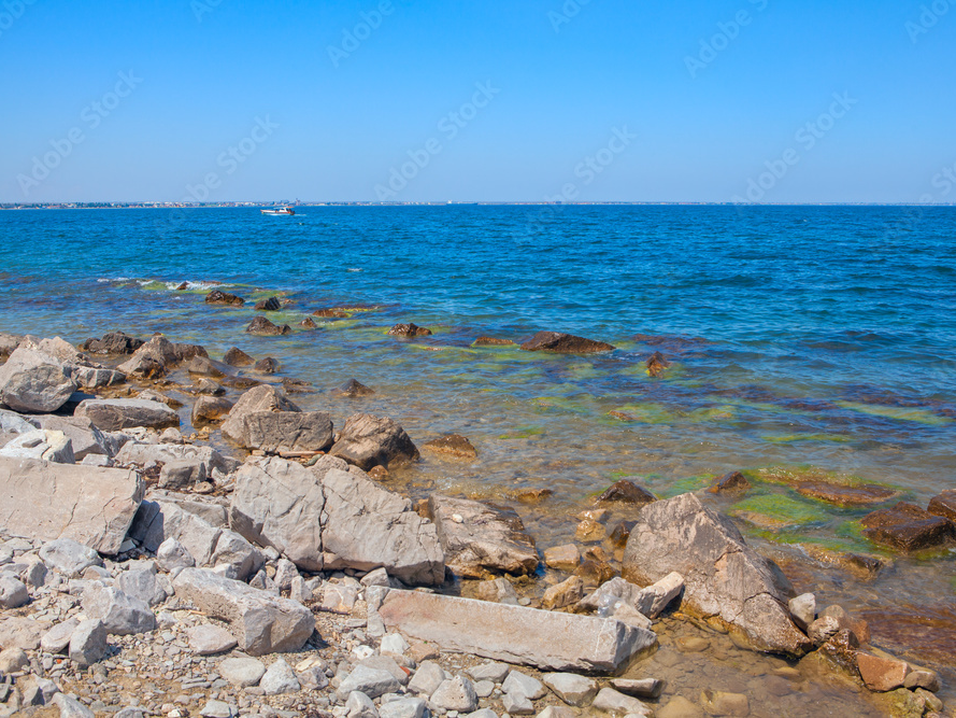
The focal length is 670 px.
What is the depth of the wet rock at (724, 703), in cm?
491.4
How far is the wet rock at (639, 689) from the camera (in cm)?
484.0
